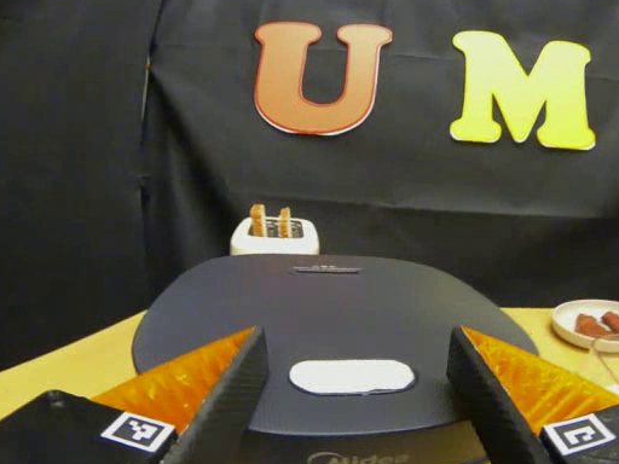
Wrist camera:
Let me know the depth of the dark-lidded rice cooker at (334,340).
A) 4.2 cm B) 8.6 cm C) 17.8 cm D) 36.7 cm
C
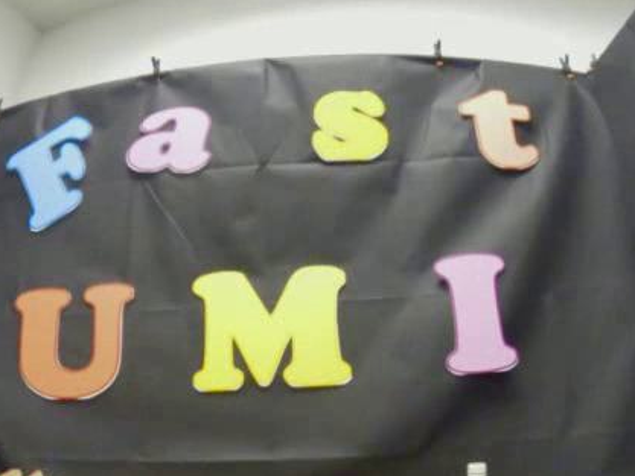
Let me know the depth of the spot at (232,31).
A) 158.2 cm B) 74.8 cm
A
